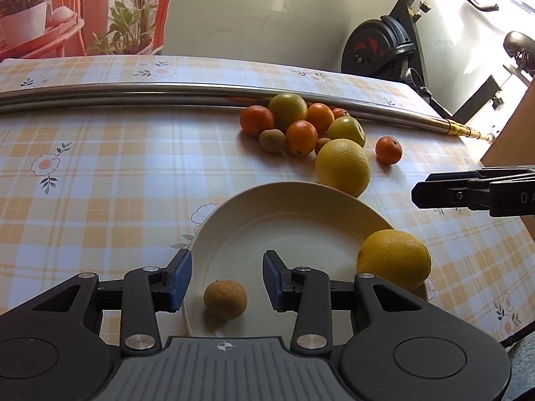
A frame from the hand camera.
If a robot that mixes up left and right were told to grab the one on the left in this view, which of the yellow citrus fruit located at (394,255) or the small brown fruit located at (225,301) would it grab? the yellow citrus fruit
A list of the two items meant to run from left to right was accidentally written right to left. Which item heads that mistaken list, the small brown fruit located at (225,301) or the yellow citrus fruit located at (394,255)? the yellow citrus fruit
